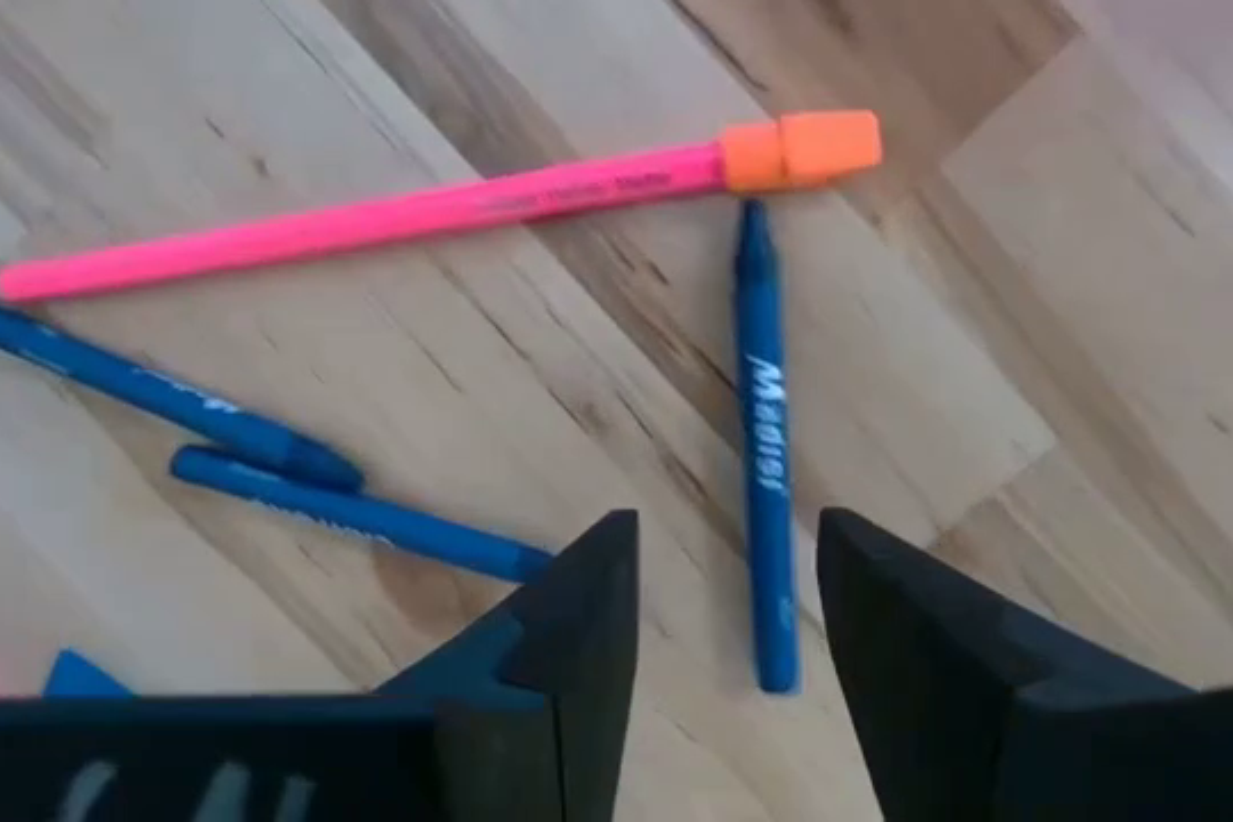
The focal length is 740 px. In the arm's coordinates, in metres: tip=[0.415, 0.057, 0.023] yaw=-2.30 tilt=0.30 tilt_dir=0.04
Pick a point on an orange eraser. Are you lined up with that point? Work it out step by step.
Orange eraser: pixel (793, 151)
Going straight down, the gripper lands at: (756, 498)
Error right in the image ~ 0.005 m
Error up in the image ~ 0.059 m
Image right, in the arm's axes = (cos(yaw), sin(yaw)) = (cos(-2.30), sin(-2.30)) = (-0.666, -0.746)
Image up, in the arm's axes = (-sin(yaw), cos(yaw)) = (0.746, -0.666)
Move = error right * image right + error up * image up = 0.005 * (-0.666, -0.746) + 0.059 * (0.746, -0.666) = (0.041, -0.043) m
Target = tip + move = (0.415, 0.057) + (0.041, -0.043) = (0.456, 0.014) m
Length of the move = sqrt(0.041**2 + (-0.043)**2) = 0.059 m
Lined up (within 0.02 m)? 0.059 >= 0.02, so no
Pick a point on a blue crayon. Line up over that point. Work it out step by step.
Blue crayon: pixel (245, 432)
Going straight down, the gripper lands at: (756, 498)
Error right in the image ~ -0.101 m
Error up in the image ~ 0.009 m
Image right, in the arm's axes = (cos(yaw), sin(yaw)) = (cos(-2.30), sin(-2.30)) = (-0.666, -0.746)
Image up, in the arm's axes = (-sin(yaw), cos(yaw)) = (0.746, -0.666)
Move = error right * image right + error up * image up = -0.101 * (-0.666, -0.746) + 0.009 * (0.746, -0.666) = (0.074, 0.069) m
Target = tip + move = (0.415, 0.057) + (0.074, 0.069) = (0.489, 0.126) m
Length of the move = sqrt(0.074**2 + 0.069**2) = 0.101 m
Lined up before moving (within 0.02 m)? 0.101 >= 0.02, so no
